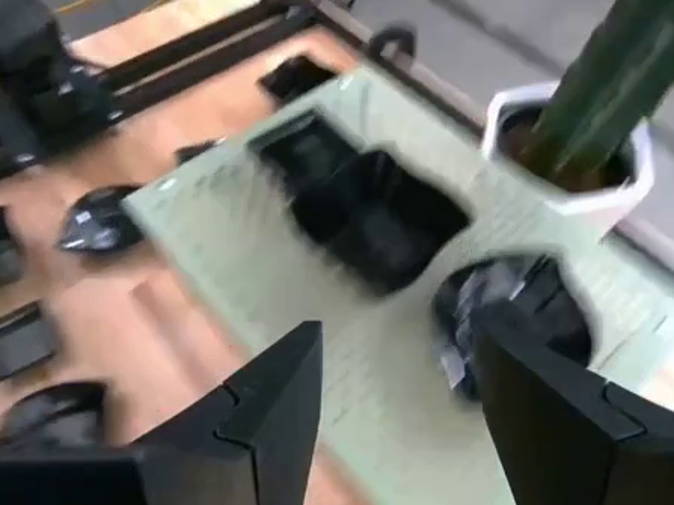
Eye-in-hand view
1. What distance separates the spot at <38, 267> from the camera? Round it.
about 50cm
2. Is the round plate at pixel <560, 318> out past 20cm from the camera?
yes
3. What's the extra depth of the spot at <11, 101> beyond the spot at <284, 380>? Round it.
about 47cm
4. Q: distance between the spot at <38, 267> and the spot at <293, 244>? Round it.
about 32cm
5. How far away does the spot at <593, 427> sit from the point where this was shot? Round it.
about 6cm
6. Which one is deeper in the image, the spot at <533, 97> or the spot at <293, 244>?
the spot at <533, 97>
